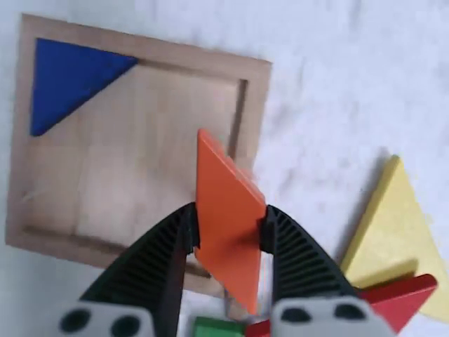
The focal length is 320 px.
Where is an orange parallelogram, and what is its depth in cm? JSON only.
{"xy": [226, 246], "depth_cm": 13.5}
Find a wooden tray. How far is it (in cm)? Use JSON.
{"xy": [257, 98], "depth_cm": 16.3}
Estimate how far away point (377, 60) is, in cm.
15.8
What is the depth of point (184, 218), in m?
0.12
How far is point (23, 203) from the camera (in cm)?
18.1
